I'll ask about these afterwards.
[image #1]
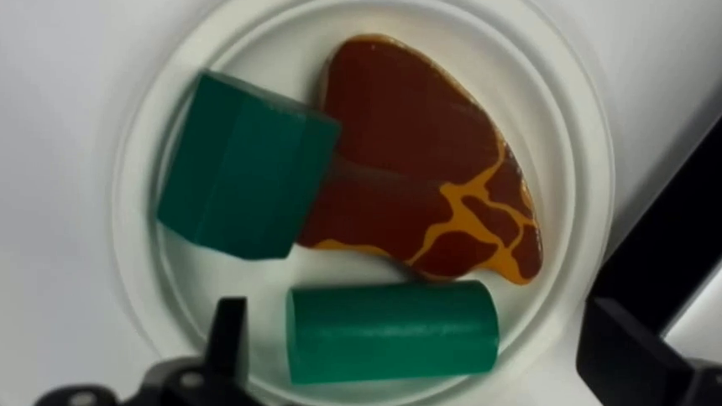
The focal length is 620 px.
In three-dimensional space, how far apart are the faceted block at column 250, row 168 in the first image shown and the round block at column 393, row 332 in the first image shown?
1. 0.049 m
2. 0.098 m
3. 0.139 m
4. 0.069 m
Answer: 4
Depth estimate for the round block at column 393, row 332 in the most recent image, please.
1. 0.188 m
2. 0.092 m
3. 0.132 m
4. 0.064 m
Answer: 1
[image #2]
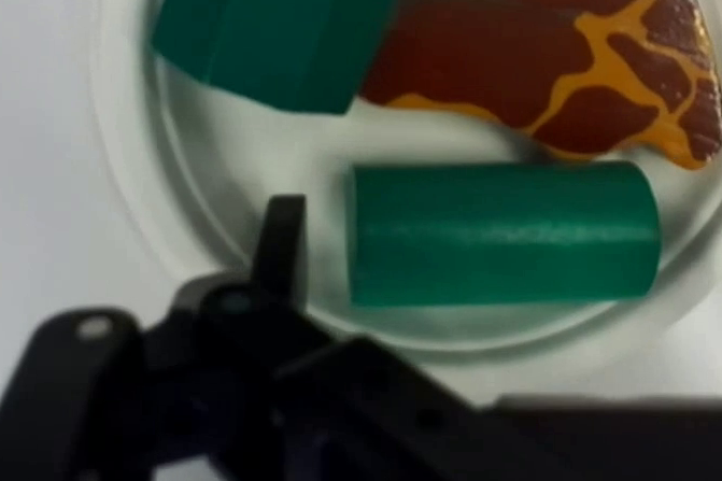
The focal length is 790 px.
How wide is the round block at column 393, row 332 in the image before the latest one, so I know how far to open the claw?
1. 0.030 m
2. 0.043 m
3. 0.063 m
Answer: 1
